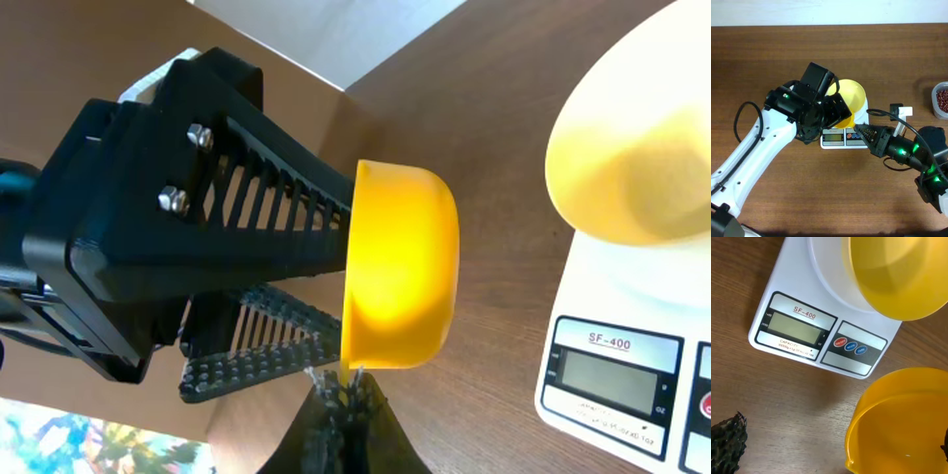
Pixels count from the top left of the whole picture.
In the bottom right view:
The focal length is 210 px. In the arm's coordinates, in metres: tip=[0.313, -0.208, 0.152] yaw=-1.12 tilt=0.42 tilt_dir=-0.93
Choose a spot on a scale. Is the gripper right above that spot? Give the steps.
Scale: pixel (815, 322)
Going straight down, the gripper lands at: (790, 340)
Offset right in the image ~ 0.027 m
Offset up in the image ~ 0.017 m
Image right, in the arm's axes = (cos(yaw), sin(yaw)) = (cos(-1.12), sin(-1.12)) = (0.436, -0.900)
Image up, in the arm's axes = (-sin(yaw), cos(yaw)) = (0.900, 0.436)
Move = offset right * image right + offset up * image up = 0.027 * (0.436, -0.900) + 0.017 * (0.900, 0.436) = (0.027, -0.017) m
New position = tip + move = (0.313, -0.208) + (0.027, -0.017) = (0.340, -0.225) m
Distance to move = sqrt(0.027**2 + (-0.017)**2) = 0.032 m
Lined up (within 0.02 m)? 0.032 >= 0.02, so no
